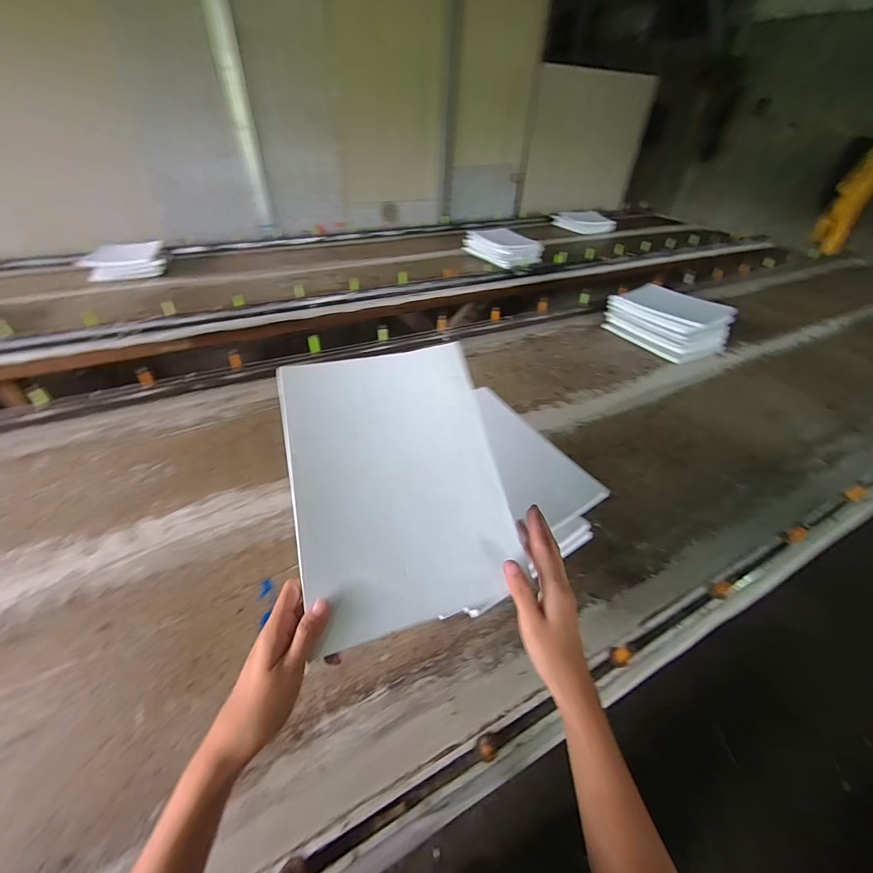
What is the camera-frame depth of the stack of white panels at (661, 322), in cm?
119.6
